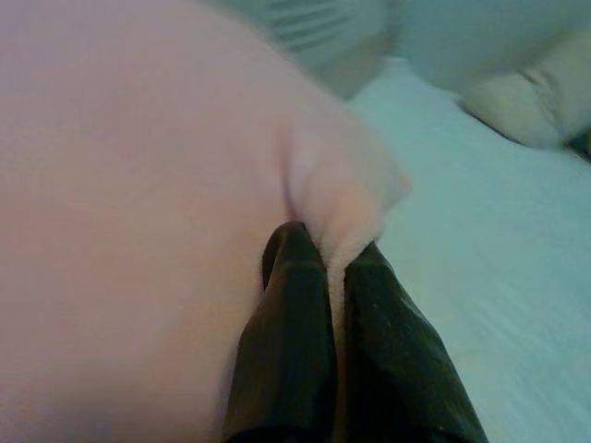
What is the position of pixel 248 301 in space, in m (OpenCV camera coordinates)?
(-0.011, 0.019, 0.087)

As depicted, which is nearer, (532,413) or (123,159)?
(123,159)

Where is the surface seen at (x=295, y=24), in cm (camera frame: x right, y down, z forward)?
(0.1, -25.6, 49.1)

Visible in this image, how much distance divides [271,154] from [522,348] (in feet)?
1.20

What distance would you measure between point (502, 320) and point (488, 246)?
0.399ft

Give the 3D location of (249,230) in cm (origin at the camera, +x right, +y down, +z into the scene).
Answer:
(-1.2, 0.3, 10.1)

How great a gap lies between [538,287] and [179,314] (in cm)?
48.0

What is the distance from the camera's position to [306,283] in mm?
65

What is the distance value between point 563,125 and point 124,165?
0.96 metres

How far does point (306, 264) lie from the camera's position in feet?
0.23

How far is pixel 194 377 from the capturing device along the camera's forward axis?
7.5cm

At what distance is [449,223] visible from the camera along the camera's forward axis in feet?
1.60

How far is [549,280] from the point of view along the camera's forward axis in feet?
1.50

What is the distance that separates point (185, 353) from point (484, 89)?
92.3cm

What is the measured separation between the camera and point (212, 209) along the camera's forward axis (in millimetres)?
105

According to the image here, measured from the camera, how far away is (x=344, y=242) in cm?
7.8

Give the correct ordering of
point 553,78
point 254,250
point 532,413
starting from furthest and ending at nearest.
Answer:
point 553,78, point 532,413, point 254,250

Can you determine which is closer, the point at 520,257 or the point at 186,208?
the point at 186,208

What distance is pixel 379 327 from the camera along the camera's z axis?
60mm

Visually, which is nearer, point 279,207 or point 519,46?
point 279,207

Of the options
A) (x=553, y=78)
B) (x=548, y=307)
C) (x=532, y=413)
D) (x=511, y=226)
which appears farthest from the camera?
(x=553, y=78)

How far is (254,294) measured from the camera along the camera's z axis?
0.289ft

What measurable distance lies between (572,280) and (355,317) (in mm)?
540
